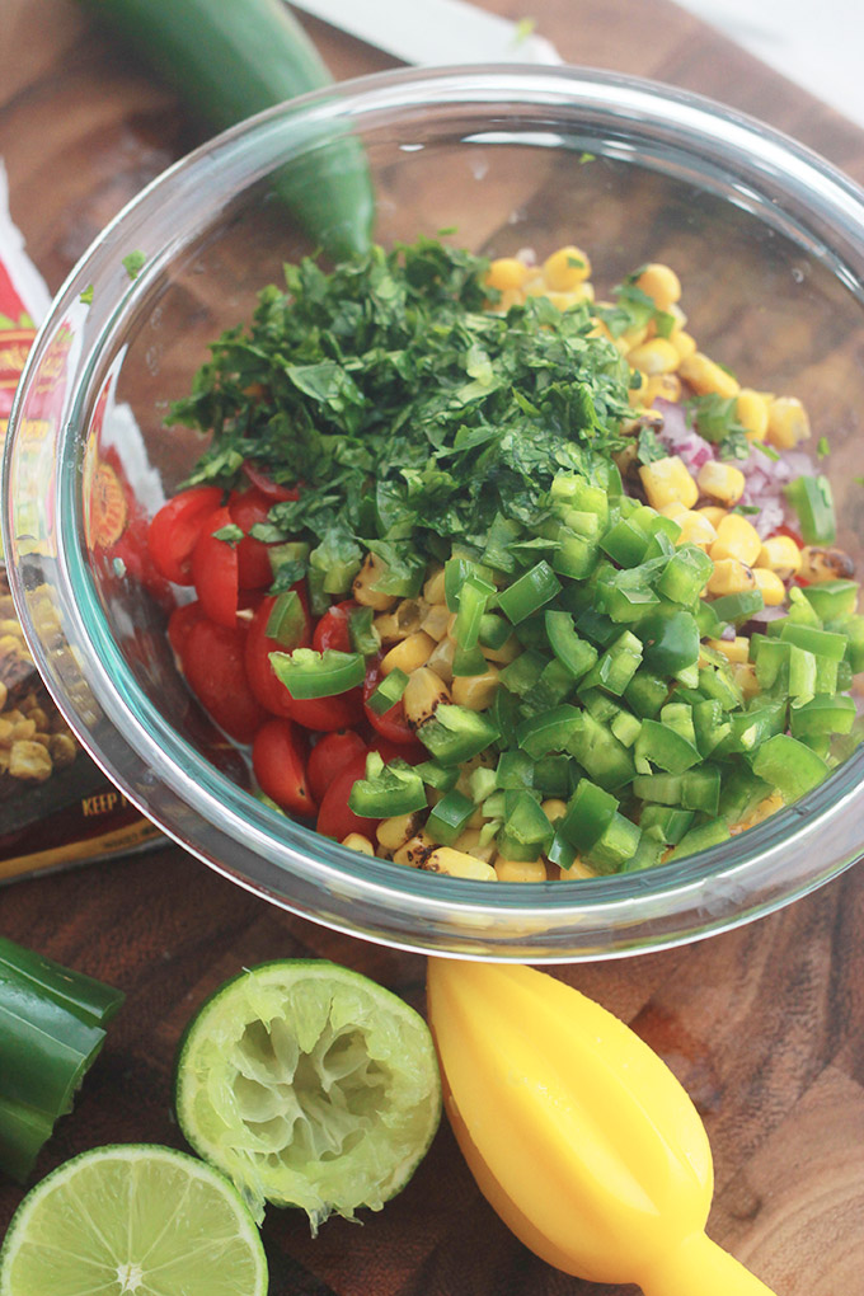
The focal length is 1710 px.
I want to know how far the red cherry tomato at (221, 677) is from the camera.
Around 13.6in
What is the direct line distance between the lime half at (310, 1089) and the red cherry tomato at (221, 677)?
Around 3.3in
Let me check the distance from the surface at (87, 810) to the surface at (493, 436).
Around 4.4in
What's the distance from my viewpoint to the lime half at (310, 1089)?
Around 12.9in
Between the surface at (13, 1106) and the surface at (297, 977), how far is it?
Around 2.3in
Is the separation between the surface at (87, 810) and the camera under 30in? Write 1 for yes and 0 for no.
1
